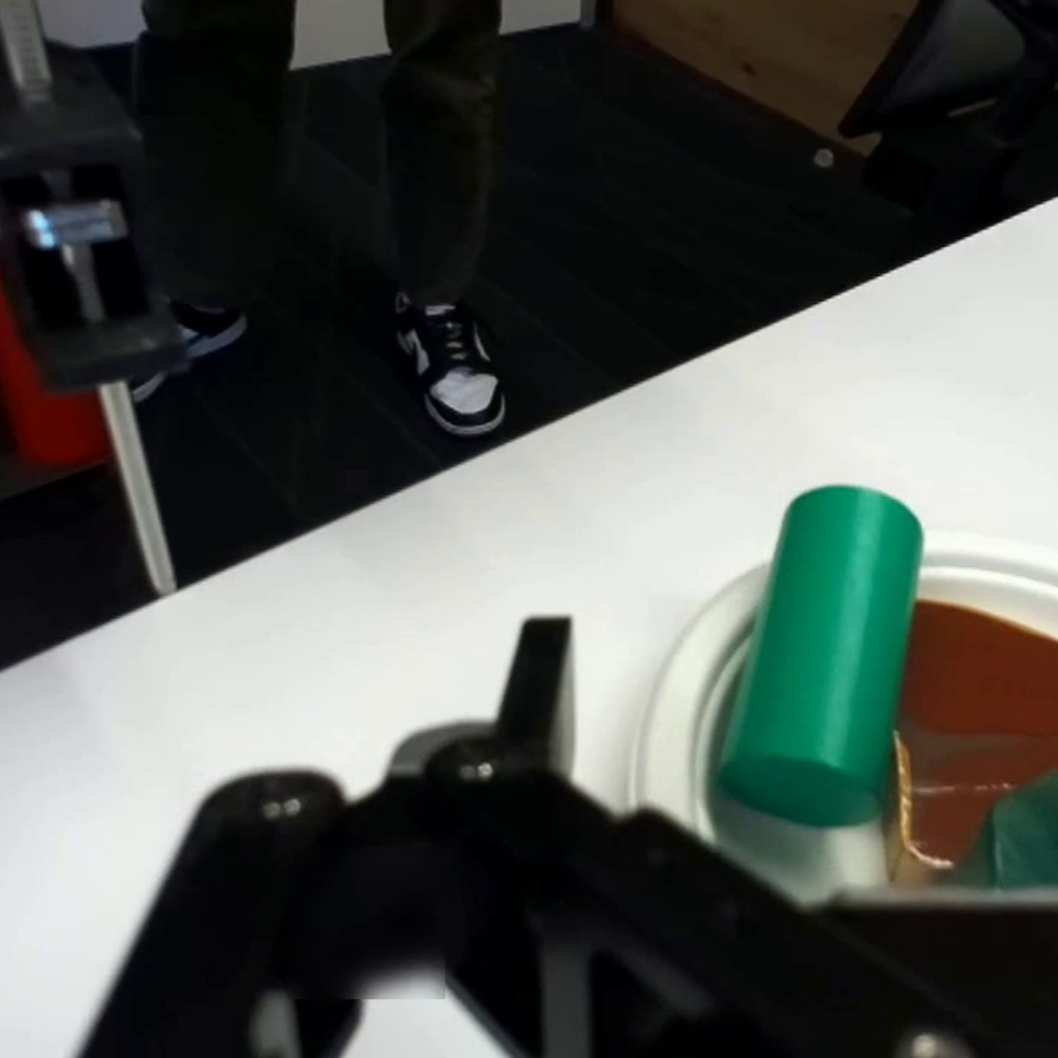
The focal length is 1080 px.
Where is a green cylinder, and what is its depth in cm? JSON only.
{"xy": [804, 761], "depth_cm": 18.6}
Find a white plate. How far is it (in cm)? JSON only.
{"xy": [1020, 582], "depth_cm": 24.9}
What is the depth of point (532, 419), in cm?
151.7
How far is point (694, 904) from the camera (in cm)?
8.7
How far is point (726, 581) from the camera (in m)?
0.254
